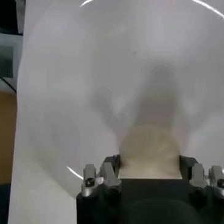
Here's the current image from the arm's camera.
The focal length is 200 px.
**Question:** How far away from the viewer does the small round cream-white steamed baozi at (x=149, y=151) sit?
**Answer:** around 22.3 cm

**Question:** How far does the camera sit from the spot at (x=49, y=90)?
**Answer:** around 27.3 cm

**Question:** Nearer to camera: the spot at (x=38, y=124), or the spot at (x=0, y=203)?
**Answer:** the spot at (x=38, y=124)

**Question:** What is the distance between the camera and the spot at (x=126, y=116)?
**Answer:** around 27.0 cm

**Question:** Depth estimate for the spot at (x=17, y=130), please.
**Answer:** around 29.1 cm

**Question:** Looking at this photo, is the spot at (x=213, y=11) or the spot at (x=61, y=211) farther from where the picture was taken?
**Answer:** the spot at (x=61, y=211)

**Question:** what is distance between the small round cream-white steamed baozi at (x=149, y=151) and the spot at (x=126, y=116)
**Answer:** around 6.5 cm

